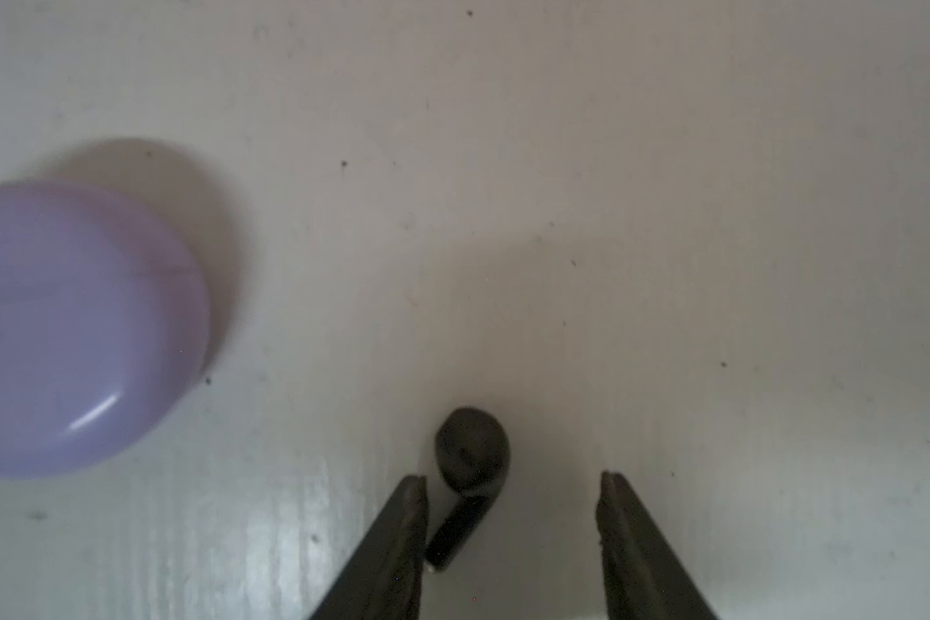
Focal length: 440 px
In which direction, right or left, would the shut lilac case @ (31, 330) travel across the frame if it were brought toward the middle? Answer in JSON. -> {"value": "right"}
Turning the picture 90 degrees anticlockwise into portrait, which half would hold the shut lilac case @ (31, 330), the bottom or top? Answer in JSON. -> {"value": "bottom"}
